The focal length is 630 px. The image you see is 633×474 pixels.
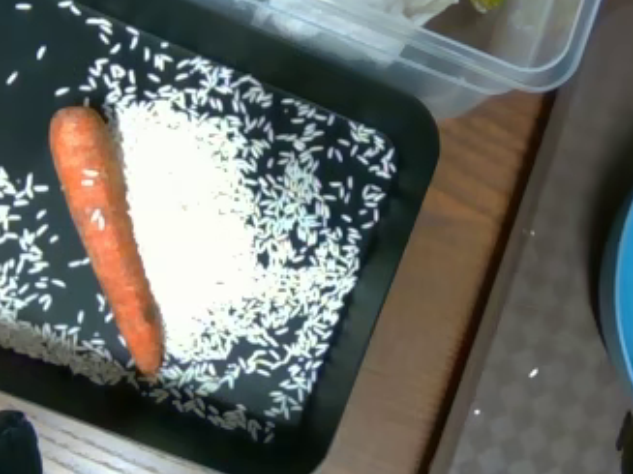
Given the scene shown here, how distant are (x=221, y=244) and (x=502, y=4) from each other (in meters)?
0.194

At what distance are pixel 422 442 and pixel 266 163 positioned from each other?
0.532 ft

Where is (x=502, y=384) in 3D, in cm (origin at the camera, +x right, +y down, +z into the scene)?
(9.6, 7.6, 32.6)

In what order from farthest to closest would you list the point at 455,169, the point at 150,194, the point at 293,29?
the point at 455,169 → the point at 150,194 → the point at 293,29

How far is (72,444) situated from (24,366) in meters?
0.043

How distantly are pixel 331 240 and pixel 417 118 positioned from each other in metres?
0.074

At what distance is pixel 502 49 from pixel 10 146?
0.811ft

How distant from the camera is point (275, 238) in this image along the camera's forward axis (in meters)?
0.317

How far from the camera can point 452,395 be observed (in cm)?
32.5

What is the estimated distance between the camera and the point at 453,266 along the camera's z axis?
330 millimetres

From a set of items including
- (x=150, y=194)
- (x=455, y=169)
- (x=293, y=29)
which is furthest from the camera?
(x=455, y=169)

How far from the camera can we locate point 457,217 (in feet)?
1.089

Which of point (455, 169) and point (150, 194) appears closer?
point (150, 194)

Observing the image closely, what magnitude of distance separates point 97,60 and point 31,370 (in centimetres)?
15.3

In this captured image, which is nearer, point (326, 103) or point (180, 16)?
point (180, 16)

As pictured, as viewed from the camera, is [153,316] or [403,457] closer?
[153,316]

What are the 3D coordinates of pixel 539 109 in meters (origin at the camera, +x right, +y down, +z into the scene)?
(0.123, -0.070, 0.342)

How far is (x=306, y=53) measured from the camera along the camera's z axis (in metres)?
0.295

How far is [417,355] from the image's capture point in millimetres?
324

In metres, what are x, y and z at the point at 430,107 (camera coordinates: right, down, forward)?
(0.059, -0.067, 0.321)

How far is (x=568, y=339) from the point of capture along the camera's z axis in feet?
1.090

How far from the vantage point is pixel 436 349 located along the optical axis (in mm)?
325

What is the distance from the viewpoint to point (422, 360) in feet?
1.063
